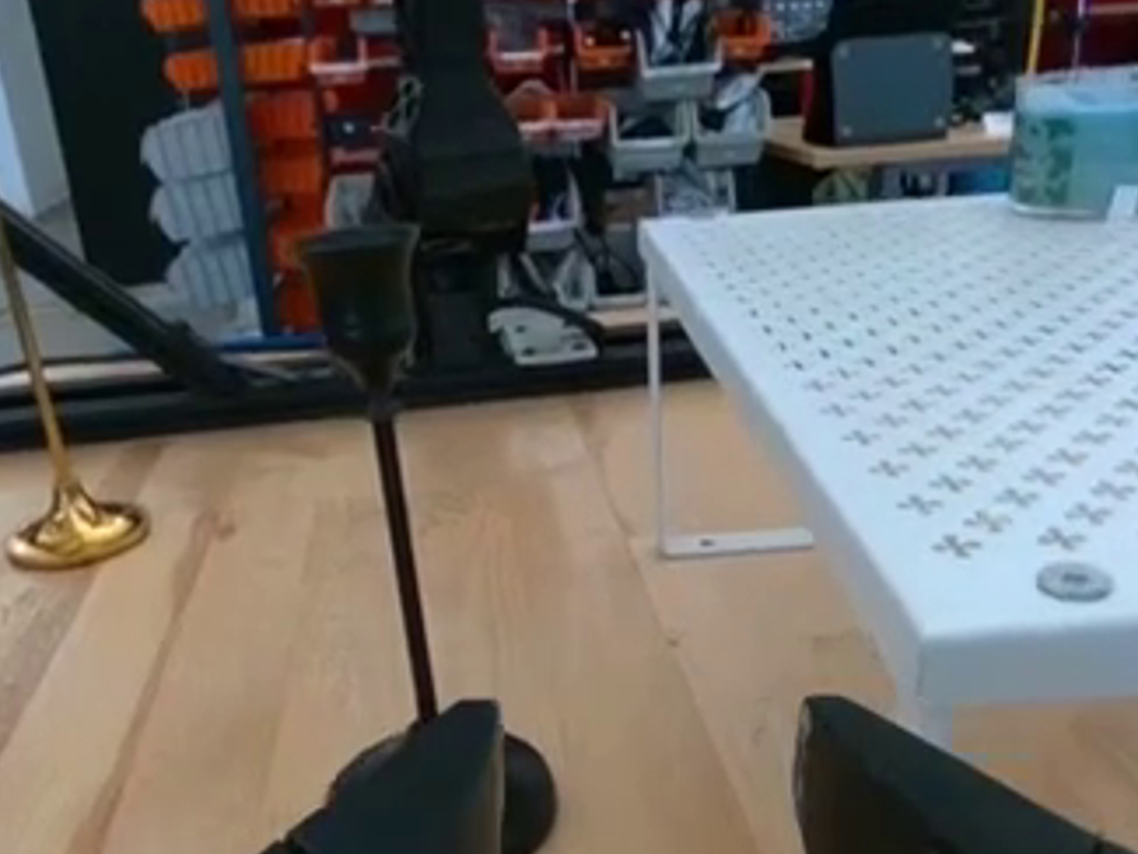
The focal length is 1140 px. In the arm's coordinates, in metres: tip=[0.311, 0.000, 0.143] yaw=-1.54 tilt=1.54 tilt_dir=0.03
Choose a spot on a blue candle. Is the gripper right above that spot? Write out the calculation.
Blue candle: pixel (1094, 138)
Spot straight below the gripper: below the image
Gap right in the image ~ 0.175 m
Gap up in the image ~ 0.300 m
Image right, in the arm's axes = (cos(yaw), sin(yaw)) = (cos(-1.54), sin(-1.54)) = (0.031, -1.000)
Image up, in the arm's axes = (-sin(yaw), cos(yaw)) = (1.000, 0.031)
Move = gap right * image right + gap up * image up = 0.175 * (0.031, -1.000) + 0.300 * (1.000, 0.031) = (0.305, -0.166) m
Goal = tip + move = (0.311, 0.000) + (0.305, -0.166) = (0.616, -0.166) m
Length of the move = sqrt(0.305**2 + (-0.166)**2) = 0.347 m
Lined up (within 0.02 m)? 0.347 >= 0.02, so no
